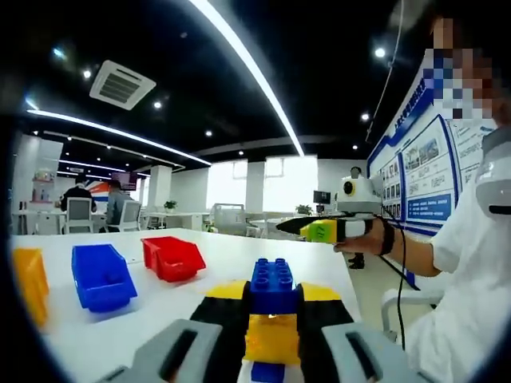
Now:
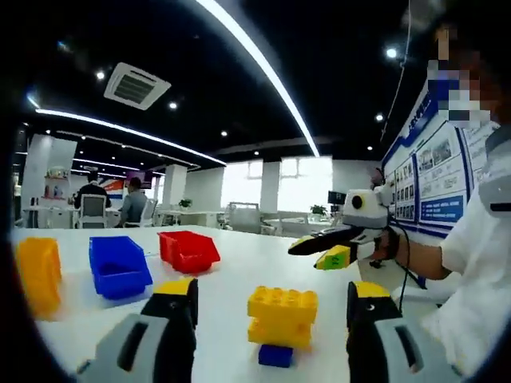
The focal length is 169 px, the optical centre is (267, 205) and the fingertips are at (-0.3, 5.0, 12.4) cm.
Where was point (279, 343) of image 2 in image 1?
[270, 359]
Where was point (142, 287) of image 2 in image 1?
[127, 300]
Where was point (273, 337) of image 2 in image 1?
[264, 351]
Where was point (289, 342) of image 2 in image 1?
[279, 357]
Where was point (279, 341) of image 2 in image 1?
[270, 357]
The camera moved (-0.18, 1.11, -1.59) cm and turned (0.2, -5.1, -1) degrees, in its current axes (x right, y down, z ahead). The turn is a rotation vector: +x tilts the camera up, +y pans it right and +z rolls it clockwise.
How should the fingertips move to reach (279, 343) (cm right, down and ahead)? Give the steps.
Same point in image 1: (270, 359)
Lens distortion: too large to triangulate
Depth: about 13.4 cm
Right of the camera: about 1.3 cm
Down from the camera: about 14.5 cm
Offset = (right, down, depth) - fingertips = (1.3, 14.5, 13.4) - (-0.3, 5.0, 12.4) = (1.6, 9.5, 1.0) cm
Between the fingers? no
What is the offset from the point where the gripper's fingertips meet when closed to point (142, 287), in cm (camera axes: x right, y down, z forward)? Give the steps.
Same point in image 1: (127, 300)
Lens distortion: too large to triangulate
Depth: about 20.8 cm
Right of the camera: about -21.7 cm
Down from the camera: about 14.2 cm
Offset = (right, down, depth) - fingertips = (-21.7, 14.2, 20.8) - (-0.3, 5.0, 12.4) = (-21.4, 9.2, 8.4) cm
Between the fingers? no
